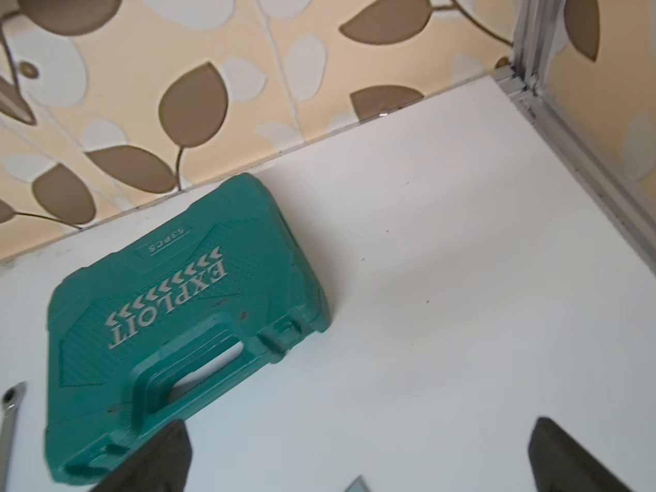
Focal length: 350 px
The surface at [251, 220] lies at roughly 35.8 centimetres from the camera.
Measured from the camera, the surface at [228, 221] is 36.6 centimetres away.
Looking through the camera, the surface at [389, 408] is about 27.8 centimetres away.
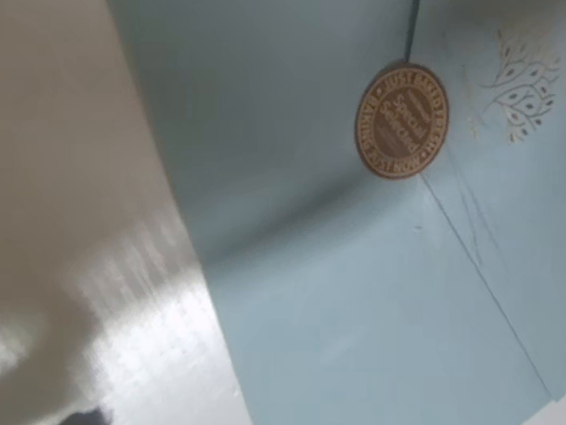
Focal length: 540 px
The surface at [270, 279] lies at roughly 12.3 centimetres from the camera.
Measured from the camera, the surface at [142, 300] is 11.4 centimetres away.
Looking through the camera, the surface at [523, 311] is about 16.3 centimetres away.
